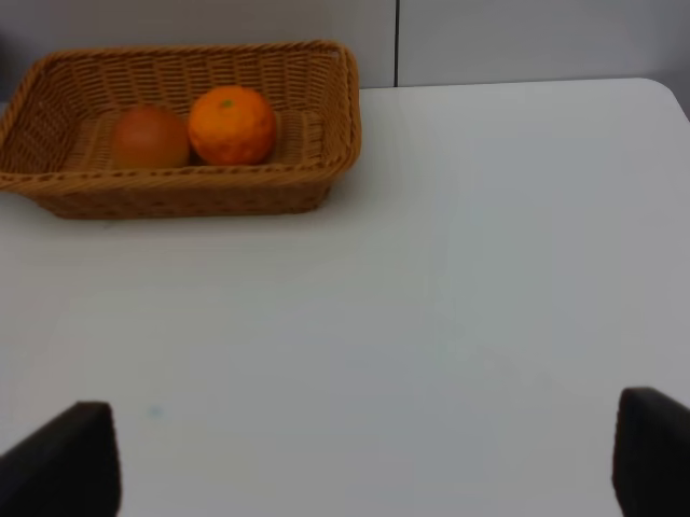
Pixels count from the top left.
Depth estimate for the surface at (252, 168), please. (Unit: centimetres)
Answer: 48.6 cm.
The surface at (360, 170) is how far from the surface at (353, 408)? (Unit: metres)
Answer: ~0.244 m
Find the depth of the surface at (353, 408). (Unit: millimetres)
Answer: About 421 mm from the camera.
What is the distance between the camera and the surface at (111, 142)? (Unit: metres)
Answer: Depth: 0.550 m.
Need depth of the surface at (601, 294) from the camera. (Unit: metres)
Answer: 0.476 m.
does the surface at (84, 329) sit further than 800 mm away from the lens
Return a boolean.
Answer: False
